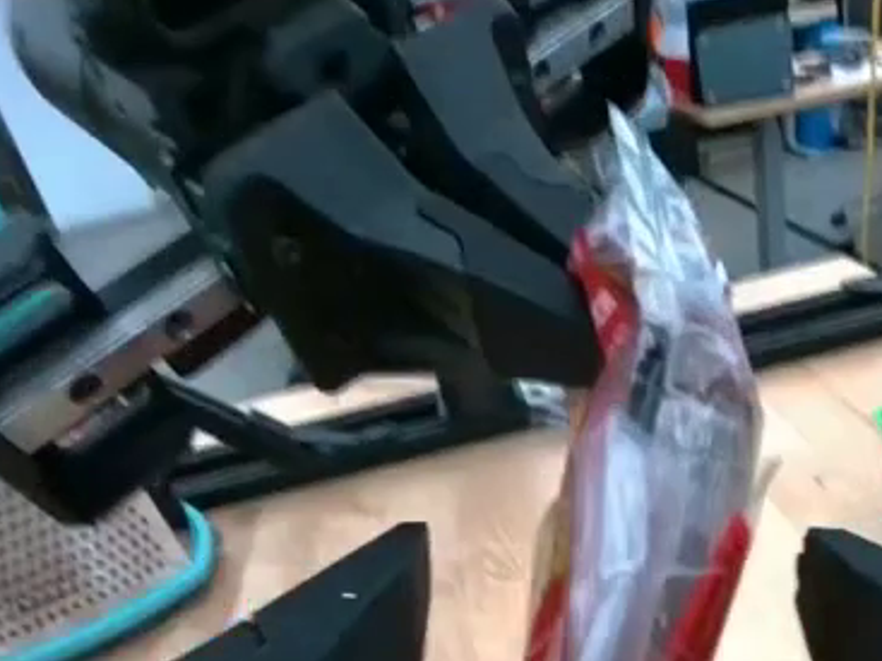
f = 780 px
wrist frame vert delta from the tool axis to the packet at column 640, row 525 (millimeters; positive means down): -15
